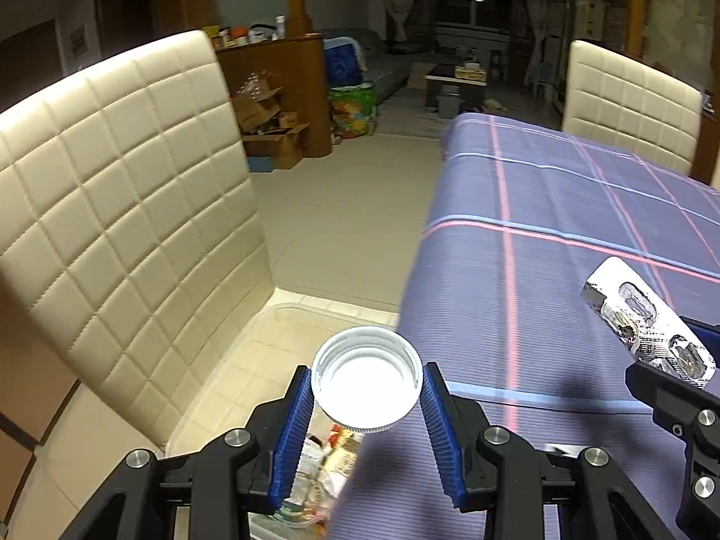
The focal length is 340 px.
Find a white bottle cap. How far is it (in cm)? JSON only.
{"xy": [365, 388], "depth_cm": 12.0}
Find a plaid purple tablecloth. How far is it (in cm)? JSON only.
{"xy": [590, 253], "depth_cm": 25.7}
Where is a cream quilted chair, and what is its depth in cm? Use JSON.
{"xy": [111, 220], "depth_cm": 29.8}
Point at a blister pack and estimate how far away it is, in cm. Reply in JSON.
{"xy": [645, 325], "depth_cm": 10.6}
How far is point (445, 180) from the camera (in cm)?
36.9
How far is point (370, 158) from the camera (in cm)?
220.2
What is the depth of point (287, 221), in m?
1.676
